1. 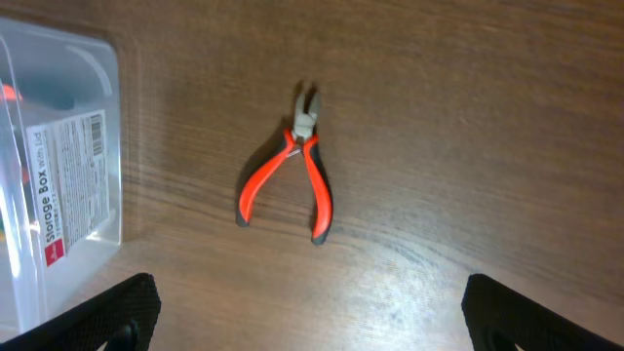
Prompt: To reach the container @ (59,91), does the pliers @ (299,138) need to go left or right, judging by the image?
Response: left

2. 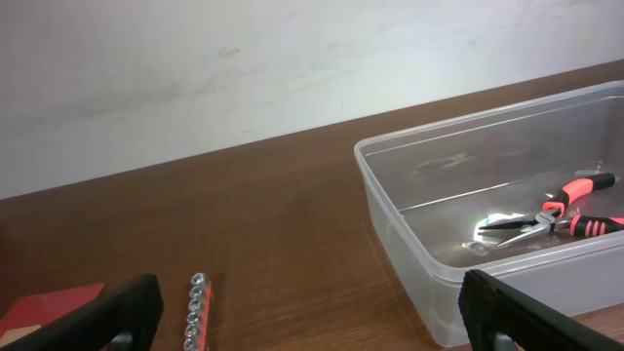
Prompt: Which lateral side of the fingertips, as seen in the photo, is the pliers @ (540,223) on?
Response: right

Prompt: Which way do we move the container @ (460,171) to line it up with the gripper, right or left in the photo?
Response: left

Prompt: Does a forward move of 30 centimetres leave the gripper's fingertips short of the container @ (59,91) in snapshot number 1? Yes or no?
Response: no

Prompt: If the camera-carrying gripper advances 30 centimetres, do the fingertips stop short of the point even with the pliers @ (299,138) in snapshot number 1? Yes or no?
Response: no

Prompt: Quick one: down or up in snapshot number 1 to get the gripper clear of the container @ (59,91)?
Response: down

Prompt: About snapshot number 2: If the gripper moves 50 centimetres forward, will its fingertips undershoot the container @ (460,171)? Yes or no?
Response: no

